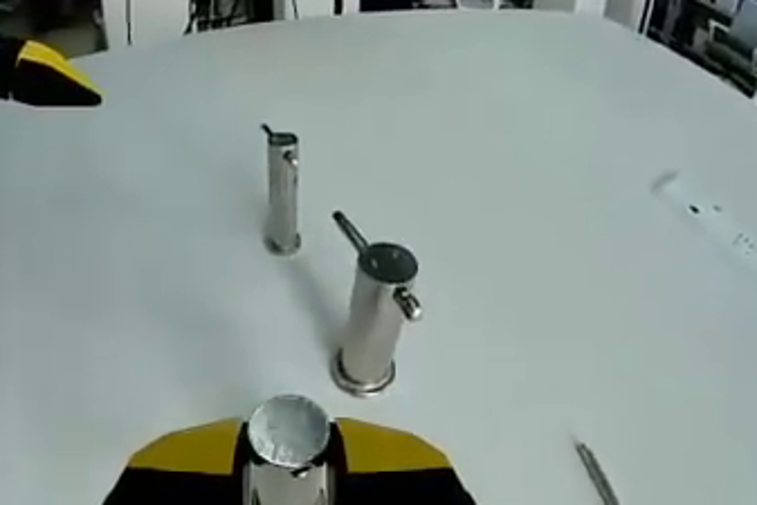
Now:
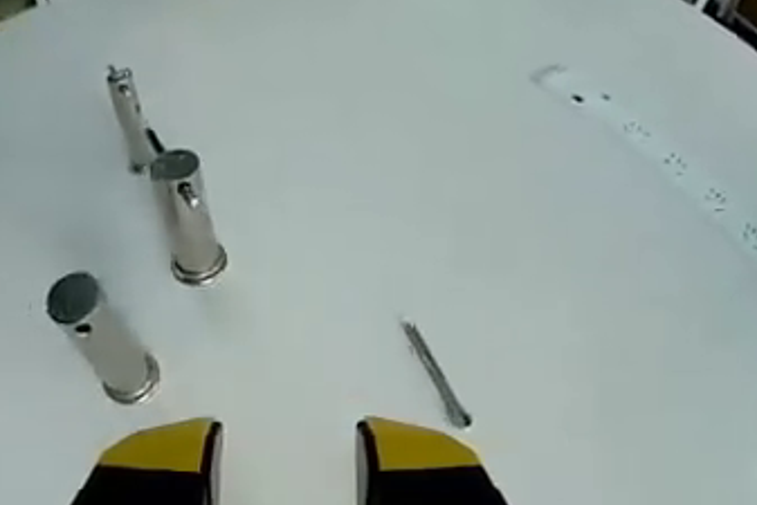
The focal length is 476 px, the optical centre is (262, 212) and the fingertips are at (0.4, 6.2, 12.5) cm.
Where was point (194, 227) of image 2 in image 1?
[383, 337]
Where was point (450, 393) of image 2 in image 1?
out of view
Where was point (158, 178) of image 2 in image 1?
[367, 276]
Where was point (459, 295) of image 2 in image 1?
[620, 411]
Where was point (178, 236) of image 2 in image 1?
[359, 343]
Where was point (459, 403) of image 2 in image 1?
out of view
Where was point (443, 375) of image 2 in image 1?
[610, 494]
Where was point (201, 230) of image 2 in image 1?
[388, 340]
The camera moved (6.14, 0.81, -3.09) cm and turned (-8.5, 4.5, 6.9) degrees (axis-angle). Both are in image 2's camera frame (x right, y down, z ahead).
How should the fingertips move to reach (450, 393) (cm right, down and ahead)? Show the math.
In image 1: out of view, so can't triangulate
Depth by eye ≈ 17.2 cm
Right of the camera ≈ 7.6 cm
Down from the camera ≈ 7.3 cm
From the fingertips = (right, down, depth) - fingertips = (7.6, 7.3, 17.2) - (0.4, 6.2, 12.5) = (7.2, 1.1, 4.7) cm
Between the fingers? no
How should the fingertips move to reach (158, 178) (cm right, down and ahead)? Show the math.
In image 1: (367, 276)
Lens distortion: small
Without the rotation = (367, 276) rotated by (8.5, -4.5, -6.9) degrees = (330, 194)
Shift in x = 330 - 158 = 172 px
Pixels from centre = 330 - 262 = 68 px
Depth = (focal length · move right - pixels from centre · move ahead) / shift = (476 · 6.14 - 68 · (-3.09)) / 172 = (2922.64 - (-210.12)) / 172 = 3132.76 / 172 = 18.2 cm
Right of the camera = (x - centre x) · depth / focal length = (158 - 262) · 18.2 / 476 = -4.0 cm
Down from the camera = (y - centre y) · depth / focal length = (178 - 212) · 18.2 / 476 = -1.3 cm
From the fingertips = (right, down, depth) - fingertips = (-4.0, -1.3, 18.2) - (0.4, 6.2, 12.5) = (-4.4, -7.5, 5.7) cm
Between the fingers? no
